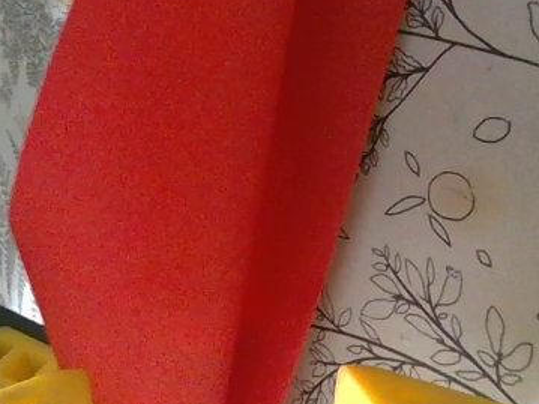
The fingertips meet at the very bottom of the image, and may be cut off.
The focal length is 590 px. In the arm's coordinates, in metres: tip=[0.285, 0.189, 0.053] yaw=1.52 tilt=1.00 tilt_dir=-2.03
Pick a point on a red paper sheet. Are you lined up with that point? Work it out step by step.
Red paper sheet: pixel (200, 120)
Spot straight below the gripper: (386, 336)
Gap right in the image ≈ -0.012 m
Gap up in the image ≈ 0.043 m
Image right, in the arm's axes = (cos(yaw), sin(yaw)) = (cos(1.52), sin(1.52)) = (0.051, 0.999)
Image up, in the arm's axes = (-sin(yaw), cos(yaw)) = (-0.999, 0.051)
Move = gap right · image right + gap up · image up = -0.012 · (0.051, 0.999) + 0.043 · (-0.999, 0.051) = (-0.044, -0.010) m
Target = tip + move = (0.285, 0.189) + (-0.044, -0.010) = (0.241, 0.179) m
Distance to move = √((-0.044)² + (-0.010)²) = 0.045 m
Lined up (within 0.02 m)? 0.045 ≥ 0.02, so no
